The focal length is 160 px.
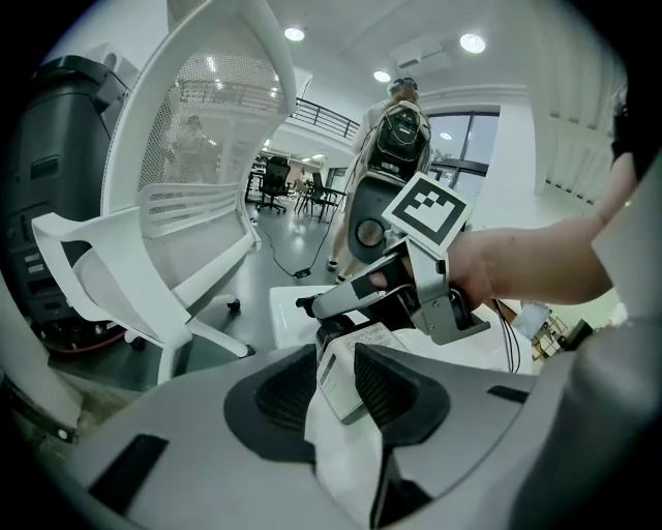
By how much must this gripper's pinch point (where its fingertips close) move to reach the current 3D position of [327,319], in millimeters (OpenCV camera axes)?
(-15, 5, 64)

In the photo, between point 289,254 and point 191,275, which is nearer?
point 191,275

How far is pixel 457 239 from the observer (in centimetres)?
11.9

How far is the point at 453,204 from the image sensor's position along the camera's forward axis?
0.370 ft

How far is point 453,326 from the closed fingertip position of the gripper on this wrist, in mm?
105

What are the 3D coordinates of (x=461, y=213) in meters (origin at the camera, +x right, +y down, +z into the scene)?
(0.110, -0.047, 0.109)

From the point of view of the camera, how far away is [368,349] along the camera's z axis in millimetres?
96

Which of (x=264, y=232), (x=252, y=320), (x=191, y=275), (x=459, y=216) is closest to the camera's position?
(x=459, y=216)

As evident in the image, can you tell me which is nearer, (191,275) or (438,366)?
(438,366)

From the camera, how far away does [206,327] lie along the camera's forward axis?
0.468m

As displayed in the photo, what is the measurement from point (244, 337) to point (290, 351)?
691 millimetres

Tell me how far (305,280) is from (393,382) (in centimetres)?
123.2

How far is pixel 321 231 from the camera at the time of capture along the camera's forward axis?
2.552 meters

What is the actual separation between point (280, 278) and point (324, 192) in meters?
2.521

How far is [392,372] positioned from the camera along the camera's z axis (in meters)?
0.068

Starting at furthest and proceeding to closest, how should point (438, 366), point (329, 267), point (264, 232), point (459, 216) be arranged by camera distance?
1. point (264, 232)
2. point (329, 267)
3. point (459, 216)
4. point (438, 366)

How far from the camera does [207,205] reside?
28.0 centimetres

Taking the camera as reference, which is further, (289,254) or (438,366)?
(289,254)

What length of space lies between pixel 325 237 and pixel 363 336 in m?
2.253

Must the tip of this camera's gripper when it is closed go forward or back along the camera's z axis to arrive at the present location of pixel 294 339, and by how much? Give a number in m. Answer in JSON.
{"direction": "forward", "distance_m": 0.079}

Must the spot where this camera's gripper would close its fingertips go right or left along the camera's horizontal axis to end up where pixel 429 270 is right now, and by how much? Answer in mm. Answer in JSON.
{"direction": "right", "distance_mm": 70}

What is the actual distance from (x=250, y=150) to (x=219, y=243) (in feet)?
0.946

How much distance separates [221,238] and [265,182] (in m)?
3.076

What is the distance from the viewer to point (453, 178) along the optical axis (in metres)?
3.275

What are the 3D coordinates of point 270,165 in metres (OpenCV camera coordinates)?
(-1.257, -2.056, 2.673)

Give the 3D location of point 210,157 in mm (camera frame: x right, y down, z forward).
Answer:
(-247, -222, 228)

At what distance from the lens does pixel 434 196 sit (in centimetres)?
12.0
